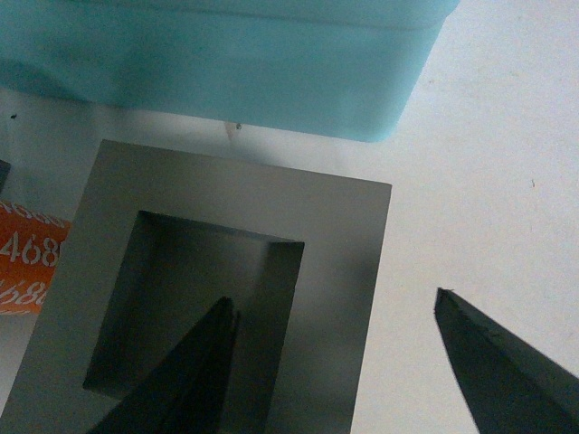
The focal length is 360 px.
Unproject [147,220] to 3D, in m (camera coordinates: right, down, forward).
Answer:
(-0.044, 0.000, 0.111)

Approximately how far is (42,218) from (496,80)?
23.1cm

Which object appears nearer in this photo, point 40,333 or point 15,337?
point 40,333

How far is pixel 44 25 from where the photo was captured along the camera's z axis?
0.453ft

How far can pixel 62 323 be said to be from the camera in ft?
0.335

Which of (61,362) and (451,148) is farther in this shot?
(451,148)

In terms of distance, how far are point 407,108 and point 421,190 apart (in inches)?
1.82

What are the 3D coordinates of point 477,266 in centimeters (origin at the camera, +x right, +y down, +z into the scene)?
(8.8, 2.1, 16.9)

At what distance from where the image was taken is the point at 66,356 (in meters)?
0.100

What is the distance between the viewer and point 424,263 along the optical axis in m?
0.172

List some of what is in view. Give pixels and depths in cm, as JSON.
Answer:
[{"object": "orange cylinder", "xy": [27, 262], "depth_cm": 13.8}, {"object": "blue box", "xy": [227, 63], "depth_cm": 13.6}]

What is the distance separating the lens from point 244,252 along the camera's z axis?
11.1cm

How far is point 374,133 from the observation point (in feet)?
0.571

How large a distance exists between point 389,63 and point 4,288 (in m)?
0.159

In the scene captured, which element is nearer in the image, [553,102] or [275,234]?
[275,234]

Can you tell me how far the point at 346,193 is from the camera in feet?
0.329

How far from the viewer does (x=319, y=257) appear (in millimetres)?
97

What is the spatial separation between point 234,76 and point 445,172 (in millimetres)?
112
